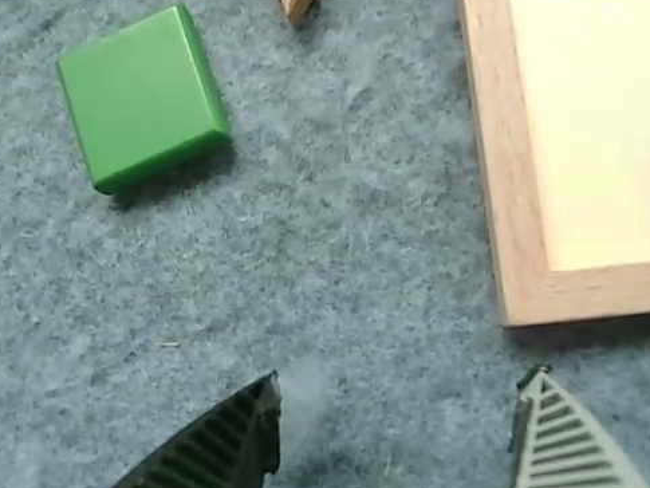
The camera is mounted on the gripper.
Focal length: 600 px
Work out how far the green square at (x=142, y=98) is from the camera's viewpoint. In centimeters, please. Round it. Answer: 14cm
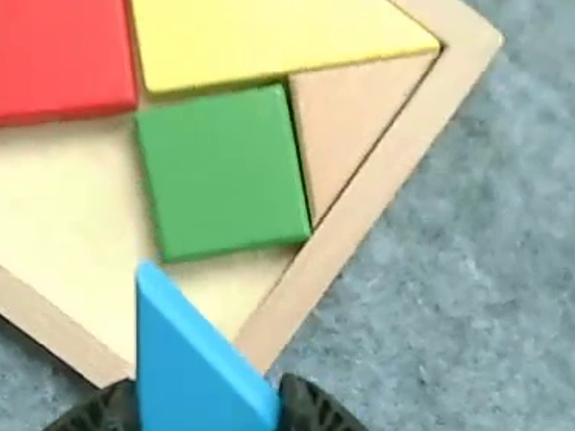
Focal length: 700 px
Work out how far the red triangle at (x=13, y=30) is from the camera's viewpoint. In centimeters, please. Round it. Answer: 16cm
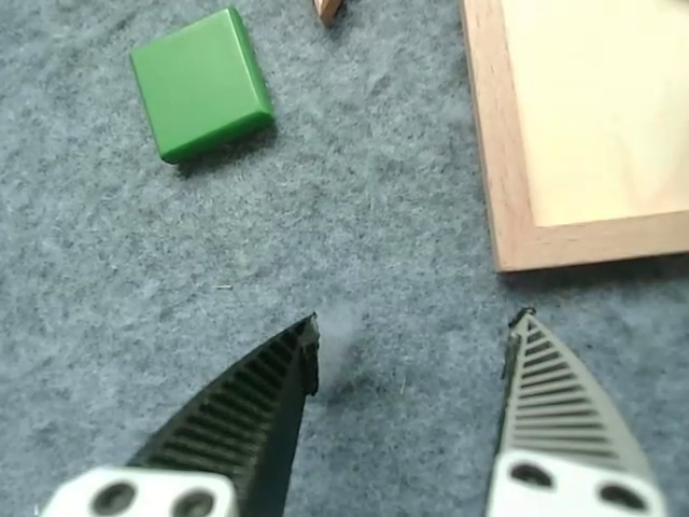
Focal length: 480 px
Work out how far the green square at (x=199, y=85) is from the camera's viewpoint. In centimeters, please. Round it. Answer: 14cm
